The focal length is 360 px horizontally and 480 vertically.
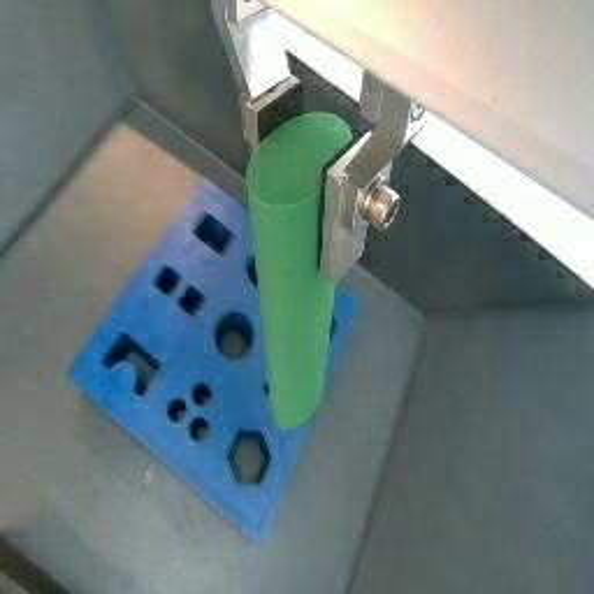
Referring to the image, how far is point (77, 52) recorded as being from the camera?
0.471m

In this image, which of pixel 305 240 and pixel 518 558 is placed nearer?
pixel 305 240

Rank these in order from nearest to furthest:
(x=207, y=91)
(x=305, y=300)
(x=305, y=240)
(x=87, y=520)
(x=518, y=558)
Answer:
(x=305, y=240), (x=305, y=300), (x=518, y=558), (x=87, y=520), (x=207, y=91)

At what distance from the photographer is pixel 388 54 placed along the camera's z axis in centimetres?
7.6

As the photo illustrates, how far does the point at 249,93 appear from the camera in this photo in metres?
0.130

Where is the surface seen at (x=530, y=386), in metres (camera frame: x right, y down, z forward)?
(0.256, 0.072, 0.382)

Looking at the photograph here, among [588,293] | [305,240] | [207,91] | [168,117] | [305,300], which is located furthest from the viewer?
[168,117]

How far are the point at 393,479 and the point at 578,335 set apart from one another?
9.05 inches

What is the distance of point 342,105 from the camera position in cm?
41.5

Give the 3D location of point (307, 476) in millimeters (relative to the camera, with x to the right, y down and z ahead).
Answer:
(20, 156, 416)

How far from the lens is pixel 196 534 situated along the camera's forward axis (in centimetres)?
37.8

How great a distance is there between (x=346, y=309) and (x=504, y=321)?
0.638 feet

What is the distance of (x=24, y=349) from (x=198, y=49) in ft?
1.104

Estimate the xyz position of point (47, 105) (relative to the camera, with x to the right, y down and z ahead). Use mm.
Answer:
(-305, -181, 450)

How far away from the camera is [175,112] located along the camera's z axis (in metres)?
0.518

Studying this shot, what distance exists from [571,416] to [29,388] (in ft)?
1.831

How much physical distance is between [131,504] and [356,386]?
0.275 meters

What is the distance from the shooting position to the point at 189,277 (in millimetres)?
410

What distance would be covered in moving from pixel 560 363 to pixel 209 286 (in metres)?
0.381

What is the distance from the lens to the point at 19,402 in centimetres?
38.4

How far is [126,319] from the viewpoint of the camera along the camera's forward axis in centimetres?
38.2

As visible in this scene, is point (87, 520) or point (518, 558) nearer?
point (518, 558)

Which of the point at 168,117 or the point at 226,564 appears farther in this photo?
the point at 168,117
